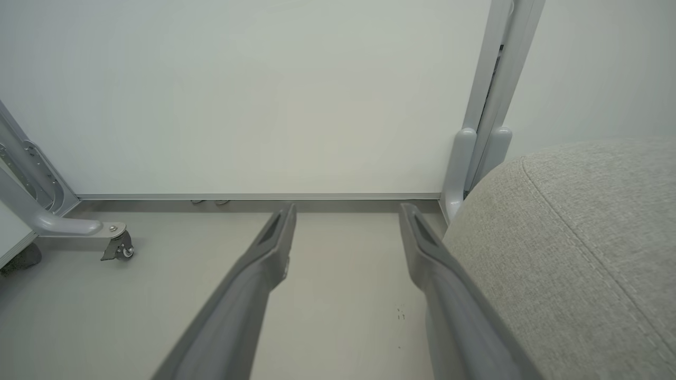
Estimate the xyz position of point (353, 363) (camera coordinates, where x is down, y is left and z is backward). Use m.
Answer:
(0.270, -0.026, -0.397)

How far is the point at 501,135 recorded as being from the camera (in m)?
0.491

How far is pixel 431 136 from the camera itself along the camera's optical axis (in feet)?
1.678

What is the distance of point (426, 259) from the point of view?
0.268ft

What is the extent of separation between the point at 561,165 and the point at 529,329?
138 millimetres

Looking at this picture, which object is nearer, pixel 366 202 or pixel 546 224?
pixel 546 224

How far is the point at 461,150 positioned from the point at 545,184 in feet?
1.048

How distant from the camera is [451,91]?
0.457 m

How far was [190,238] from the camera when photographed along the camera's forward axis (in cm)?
61.9

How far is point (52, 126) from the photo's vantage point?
53.3 cm

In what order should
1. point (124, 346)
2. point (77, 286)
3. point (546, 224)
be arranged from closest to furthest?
point (546, 224)
point (124, 346)
point (77, 286)

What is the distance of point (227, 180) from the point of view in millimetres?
599

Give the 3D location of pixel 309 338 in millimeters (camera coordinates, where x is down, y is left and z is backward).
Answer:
(249, 45, -429)

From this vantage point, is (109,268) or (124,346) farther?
(109,268)

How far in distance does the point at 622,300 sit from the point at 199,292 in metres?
0.585

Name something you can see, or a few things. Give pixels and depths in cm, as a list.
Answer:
- grey seat (581,238): 16.4 cm

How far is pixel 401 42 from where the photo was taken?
41.5cm

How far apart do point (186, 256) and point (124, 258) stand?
5.27 inches
